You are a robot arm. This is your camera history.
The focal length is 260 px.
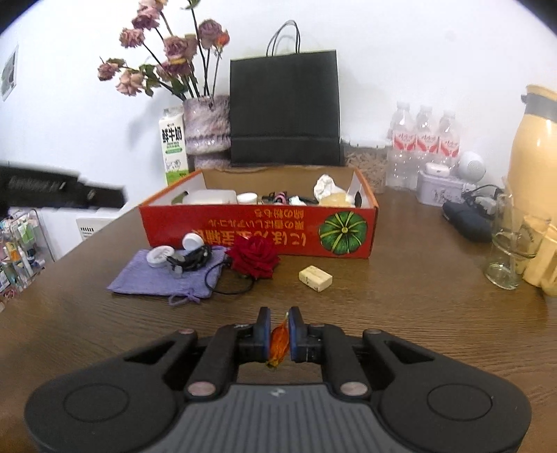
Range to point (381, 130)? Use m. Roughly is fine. I'd estimate 0.55 metres.
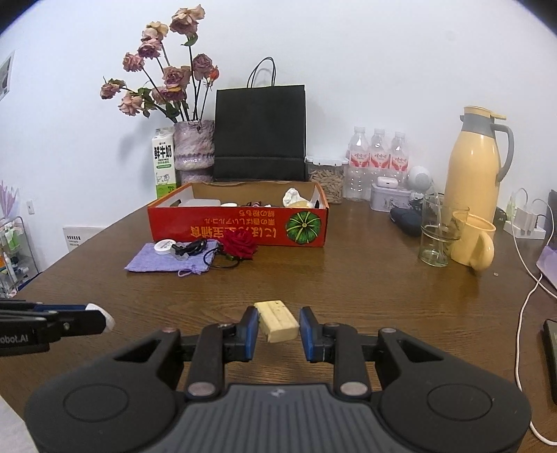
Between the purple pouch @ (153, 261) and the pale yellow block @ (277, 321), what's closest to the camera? The pale yellow block, by the look of it.
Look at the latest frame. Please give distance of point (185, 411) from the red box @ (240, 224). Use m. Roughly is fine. roughly 0.39 metres
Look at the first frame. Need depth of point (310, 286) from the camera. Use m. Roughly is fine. Looks like 0.27 metres.
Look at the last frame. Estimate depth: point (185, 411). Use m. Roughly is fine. 0.05 metres.
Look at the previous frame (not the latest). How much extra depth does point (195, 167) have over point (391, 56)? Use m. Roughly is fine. 0.18 metres, approximately.
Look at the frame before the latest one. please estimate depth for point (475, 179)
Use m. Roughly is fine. That's 0.48 metres.
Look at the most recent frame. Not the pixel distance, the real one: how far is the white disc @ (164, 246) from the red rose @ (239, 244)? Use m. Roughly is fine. The distance is about 0.14 metres.
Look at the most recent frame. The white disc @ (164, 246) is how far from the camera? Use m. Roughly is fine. Close to 0.41 metres.
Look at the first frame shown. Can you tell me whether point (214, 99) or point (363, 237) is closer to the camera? Point (363, 237) is nearer the lens.
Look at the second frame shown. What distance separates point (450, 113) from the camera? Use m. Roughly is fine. Depth: 0.59 metres.
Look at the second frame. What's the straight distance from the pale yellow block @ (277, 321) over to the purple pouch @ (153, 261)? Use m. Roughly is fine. Somewhere around 0.32 metres.
